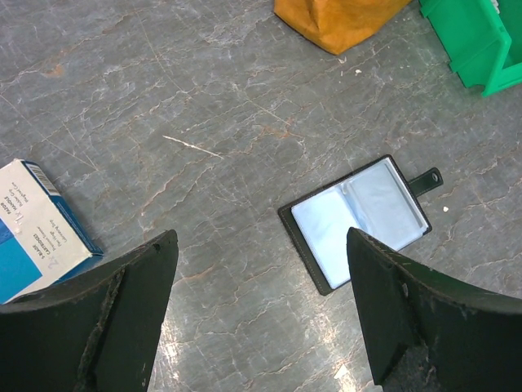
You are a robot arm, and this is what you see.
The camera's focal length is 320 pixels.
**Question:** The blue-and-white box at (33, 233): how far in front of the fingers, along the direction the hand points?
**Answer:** 7 cm

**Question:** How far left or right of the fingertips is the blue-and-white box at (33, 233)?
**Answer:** left 20 cm

